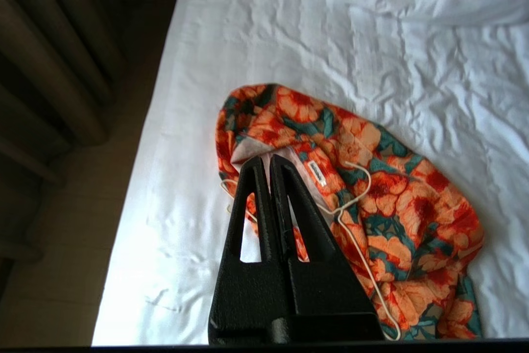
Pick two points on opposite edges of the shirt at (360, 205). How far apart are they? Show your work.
Actual size ≈ 59.9 cm
Edge pixels: (232, 91), (479, 312)
Apparent size = √((479 - 232)² + (312 - 91)²) = 331 px
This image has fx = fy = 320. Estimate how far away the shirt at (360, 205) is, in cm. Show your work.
Depth = focal length · actual size / apparent size = 320 · 59.9 / 331 = 57.9 cm
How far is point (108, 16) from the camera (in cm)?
150.8
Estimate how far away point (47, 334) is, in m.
1.13
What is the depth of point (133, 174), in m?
0.68
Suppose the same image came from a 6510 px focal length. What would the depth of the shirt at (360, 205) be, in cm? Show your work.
Depth = focal length · actual size / apparent size = 6510 · 59.9 / 331 = 1178.1 cm
